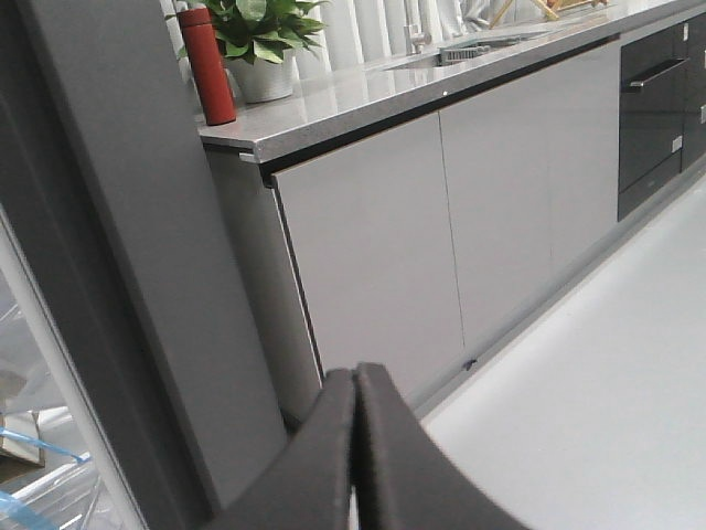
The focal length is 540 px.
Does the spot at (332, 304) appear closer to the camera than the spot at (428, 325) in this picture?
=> yes
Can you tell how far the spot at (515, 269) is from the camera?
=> 172 cm
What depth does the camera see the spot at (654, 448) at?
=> 105 cm
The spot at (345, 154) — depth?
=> 116 cm
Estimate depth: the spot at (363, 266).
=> 126 cm
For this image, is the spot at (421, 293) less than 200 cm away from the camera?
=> yes
